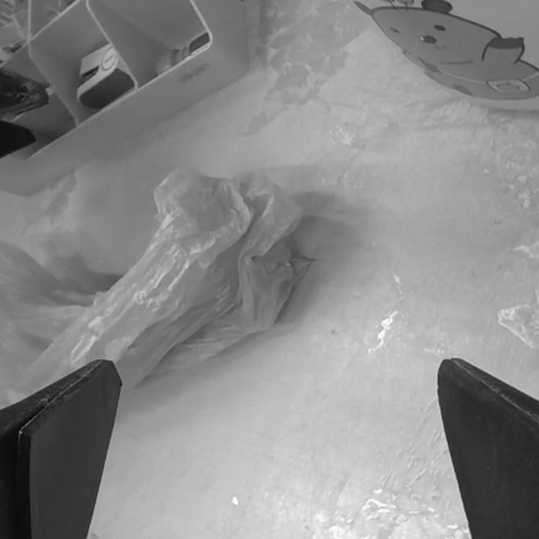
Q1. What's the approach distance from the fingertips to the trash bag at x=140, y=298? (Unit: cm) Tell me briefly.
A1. Around 13 cm to go.

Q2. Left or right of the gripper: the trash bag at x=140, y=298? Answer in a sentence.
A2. I'd say left.

